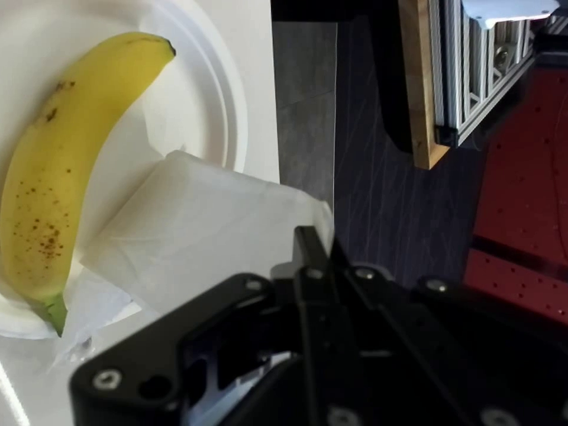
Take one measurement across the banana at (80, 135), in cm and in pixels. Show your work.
True span ≈ 15.4 cm
Opposite edges: (17, 291), (122, 34)
Apparent span = √((122 − 17)² + (291 − 34)²) = 278 px
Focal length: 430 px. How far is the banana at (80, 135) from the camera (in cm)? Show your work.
Depth = focal length × true span / apparent span = 430 × 15.4 / 278 = 23.8 cm
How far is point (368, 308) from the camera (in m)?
0.109
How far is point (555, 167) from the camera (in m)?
2.570
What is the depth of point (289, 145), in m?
1.657
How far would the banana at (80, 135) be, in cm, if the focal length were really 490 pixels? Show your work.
Depth = focal length × true span / apparent span = 490 × 15.4 / 278 = 27.1 cm
